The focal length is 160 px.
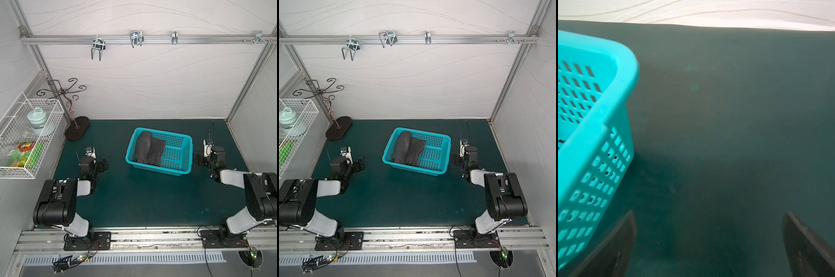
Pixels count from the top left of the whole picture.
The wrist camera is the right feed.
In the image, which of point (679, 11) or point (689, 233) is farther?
point (679, 11)

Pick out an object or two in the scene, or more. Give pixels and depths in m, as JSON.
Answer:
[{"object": "basket", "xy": [621, 64], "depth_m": 0.118}]

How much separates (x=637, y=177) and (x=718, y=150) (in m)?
0.10

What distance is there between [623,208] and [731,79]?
223mm

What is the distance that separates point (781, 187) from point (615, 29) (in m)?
0.41

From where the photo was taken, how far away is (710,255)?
0.14m

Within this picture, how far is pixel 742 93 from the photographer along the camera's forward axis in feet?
0.77

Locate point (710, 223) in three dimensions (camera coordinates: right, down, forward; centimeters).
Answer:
(1.4, 7.8, 15.2)

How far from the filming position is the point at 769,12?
304 millimetres

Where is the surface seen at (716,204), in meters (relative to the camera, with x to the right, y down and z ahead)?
(0.021, 0.063, 0.161)

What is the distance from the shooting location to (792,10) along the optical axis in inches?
11.71

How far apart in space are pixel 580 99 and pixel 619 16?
0.967 feet

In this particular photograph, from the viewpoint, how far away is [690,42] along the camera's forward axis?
0.30 m

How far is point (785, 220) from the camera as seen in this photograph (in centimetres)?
9.0

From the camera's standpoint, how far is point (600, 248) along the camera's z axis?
6.8 cm

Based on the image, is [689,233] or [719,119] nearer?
[689,233]

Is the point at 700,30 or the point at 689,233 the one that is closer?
the point at 689,233

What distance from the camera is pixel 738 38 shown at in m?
0.30
